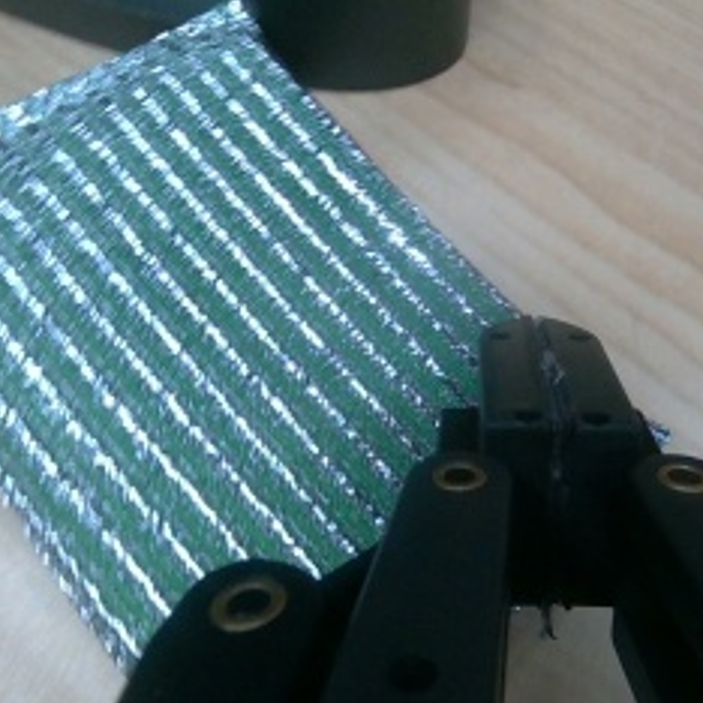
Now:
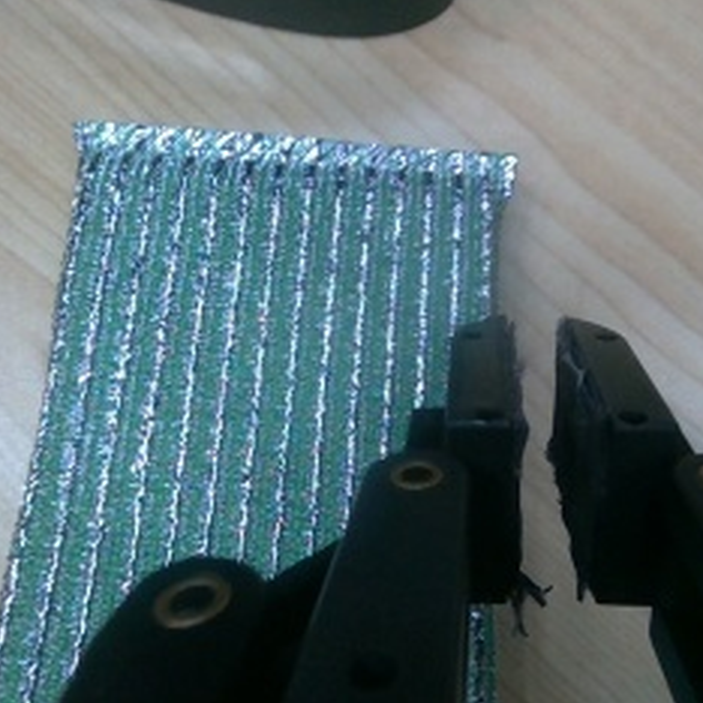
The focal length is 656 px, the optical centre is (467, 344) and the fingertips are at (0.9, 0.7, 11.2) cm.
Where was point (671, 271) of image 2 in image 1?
out of view
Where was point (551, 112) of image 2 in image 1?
[575, 152]
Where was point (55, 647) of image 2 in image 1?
out of view
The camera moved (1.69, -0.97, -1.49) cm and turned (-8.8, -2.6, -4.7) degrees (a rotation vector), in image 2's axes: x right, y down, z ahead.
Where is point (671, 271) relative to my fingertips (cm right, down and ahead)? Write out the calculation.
In image 1: out of view, so can't triangulate
Depth by eye ≈ 15.6 cm
Right of the camera = (x − centre x) × depth ÷ focal length = (671 − 467) × 15.6 ÷ 656 = 4.9 cm
Down from the camera = (y − centre y) × depth ÷ focal length = (271 − 344) × 15.6 ÷ 656 = -1.7 cm
Offset = (right, down, depth) − fingertips = (4.9, -1.7, 15.6) − (0.9, 0.7, 11.2) = (4.0, -2.4, 4.4) cm
Between the fingers? no
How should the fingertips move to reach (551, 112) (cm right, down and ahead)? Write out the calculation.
In image 1: (575, 152)
Lens distortion: small
With the camera's turn undone = (575, 152) rotated by (8.8, 2.6, 4.7) degrees = (634, 46)
Shift in x = 634 − 551 = 83 px
Pixels from centre = 634 − 467 = 167 px
Depth = (focal length × move right − pixels from centre × move ahead) ÷ shift = (656 × 1.69 − 167 × (-1.49)) ÷ 83 = (1108.64 − (-248.83)) ÷ 83 = 1357.47 ÷ 83 = 16.4 cm
Right of the camera = (x − centre x) × depth ÷ focal length = (551 − 467) × 16.4 ÷ 656 = 2.1 cm
Down from the camera = (y − centre y) × depth ÷ focal length = (112 − 344) × 16.4 ÷ 656 = -5.8 cm
Offset = (right, down, depth) − fingertips = (2.1, -5.8, 16.4) − (0.9, 0.7, 11.2) = (1.2, -6.5, 5.2) cm
Between the fingers? no
